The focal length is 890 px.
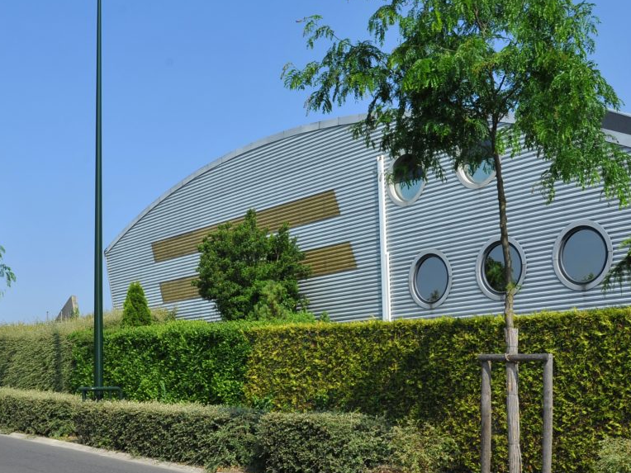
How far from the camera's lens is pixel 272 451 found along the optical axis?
1165 centimetres

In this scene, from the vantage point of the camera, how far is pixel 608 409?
10.5m

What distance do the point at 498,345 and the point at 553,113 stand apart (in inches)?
142

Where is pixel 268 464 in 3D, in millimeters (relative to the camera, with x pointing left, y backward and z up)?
(622, -11807, -3018)

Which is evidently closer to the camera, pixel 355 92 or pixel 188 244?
pixel 355 92

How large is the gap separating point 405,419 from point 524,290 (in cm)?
1111

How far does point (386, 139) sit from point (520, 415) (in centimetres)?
400

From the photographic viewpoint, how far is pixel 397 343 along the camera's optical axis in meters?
13.4

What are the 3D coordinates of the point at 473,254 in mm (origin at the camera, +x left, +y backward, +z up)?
(-4286, -24337, -489)

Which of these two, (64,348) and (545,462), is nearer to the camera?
(545,462)

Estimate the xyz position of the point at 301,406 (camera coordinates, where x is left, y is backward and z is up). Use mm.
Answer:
(244, -15620, -2978)

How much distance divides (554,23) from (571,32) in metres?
0.21

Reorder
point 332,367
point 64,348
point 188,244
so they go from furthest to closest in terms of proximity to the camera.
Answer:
point 188,244 > point 64,348 > point 332,367

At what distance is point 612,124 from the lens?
23.5 metres

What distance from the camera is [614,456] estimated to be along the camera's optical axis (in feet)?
27.3

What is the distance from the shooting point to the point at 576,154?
960 cm

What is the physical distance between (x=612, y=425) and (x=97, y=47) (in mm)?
12501

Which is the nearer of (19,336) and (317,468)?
(317,468)

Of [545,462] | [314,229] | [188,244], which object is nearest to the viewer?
[545,462]

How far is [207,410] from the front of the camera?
43.9 feet

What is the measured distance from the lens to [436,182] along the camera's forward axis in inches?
1011

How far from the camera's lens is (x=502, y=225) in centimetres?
990

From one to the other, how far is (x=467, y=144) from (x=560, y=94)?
52.2 inches
